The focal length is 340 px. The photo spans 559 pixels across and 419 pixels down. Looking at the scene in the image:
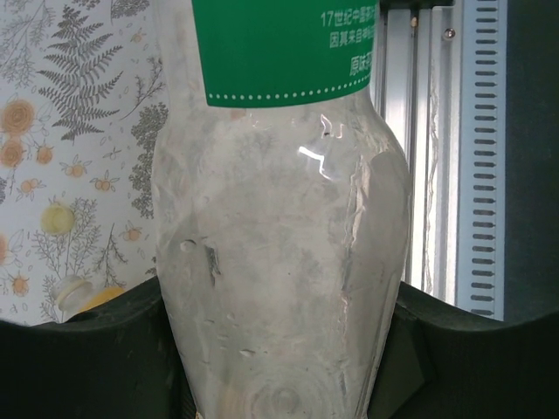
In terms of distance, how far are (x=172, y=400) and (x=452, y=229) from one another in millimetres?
294

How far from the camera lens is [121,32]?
0.371 m

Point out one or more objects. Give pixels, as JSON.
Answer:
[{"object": "clear bottle", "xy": [279, 219]}]

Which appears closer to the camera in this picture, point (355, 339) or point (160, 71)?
point (355, 339)

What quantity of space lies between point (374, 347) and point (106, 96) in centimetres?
38.5

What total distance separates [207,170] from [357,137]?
28 mm

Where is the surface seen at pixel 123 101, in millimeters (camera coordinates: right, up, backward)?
(-162, 116, -362)

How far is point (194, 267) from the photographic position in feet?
0.226

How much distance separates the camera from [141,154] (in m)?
0.353

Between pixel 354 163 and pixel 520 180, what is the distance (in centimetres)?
32.4

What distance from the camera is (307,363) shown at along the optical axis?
2.84 inches

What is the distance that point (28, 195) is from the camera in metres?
0.362

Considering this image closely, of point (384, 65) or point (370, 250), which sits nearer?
point (370, 250)

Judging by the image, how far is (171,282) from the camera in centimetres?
7.6

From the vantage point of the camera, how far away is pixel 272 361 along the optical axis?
0.237ft

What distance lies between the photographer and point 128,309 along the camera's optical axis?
3.05 inches

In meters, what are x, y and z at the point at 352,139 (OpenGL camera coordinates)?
(0.014, 0.013, -0.062)

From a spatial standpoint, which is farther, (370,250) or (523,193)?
(523,193)
